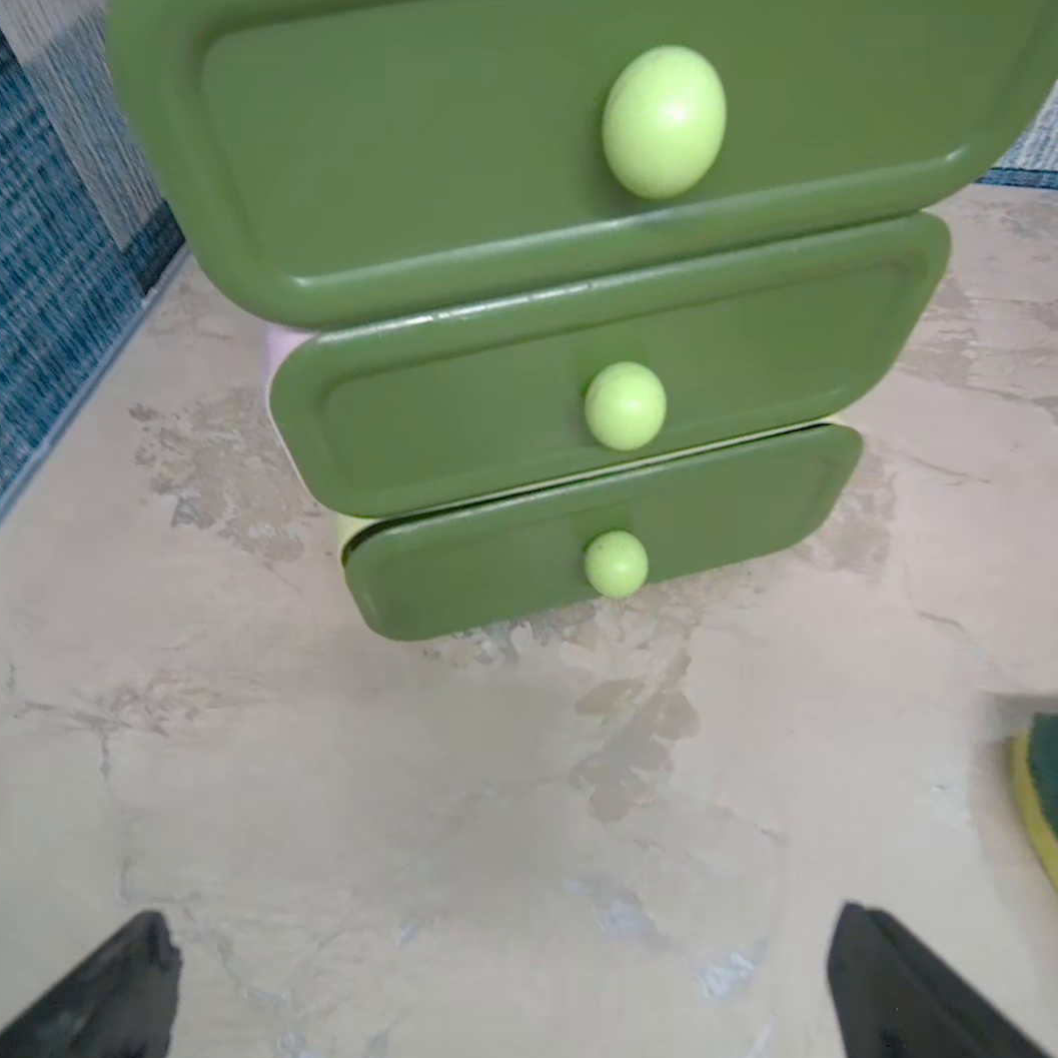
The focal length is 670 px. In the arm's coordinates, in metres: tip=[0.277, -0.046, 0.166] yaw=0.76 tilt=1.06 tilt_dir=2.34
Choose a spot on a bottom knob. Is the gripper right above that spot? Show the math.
Bottom knob: pixel (618, 566)
Where the gripper would land: (526, 1006)
Error right in the image: about 0.037 m
Error up in the image: about 0.132 m
Image right, in the arm's axes = (cos(yaw), sin(yaw)) = (cos(0.76), sin(0.76)) = (0.725, 0.689)
Image up, in the arm's axes = (-sin(yaw), cos(yaw)) = (-0.689, 0.725)
Move = error right * image right + error up * image up = 0.037 * (0.725, 0.689) + 0.132 * (-0.689, 0.725) = (-0.064, 0.121) m
New position = tip + move = (0.277, -0.046) + (-0.064, 0.121) = (0.213, 0.075) m
Length of the move = sqrt((-0.064)^2 + 0.121^2) = 0.137 m
Lined up (within 0.02 m)? 0.137 >= 0.02, so no
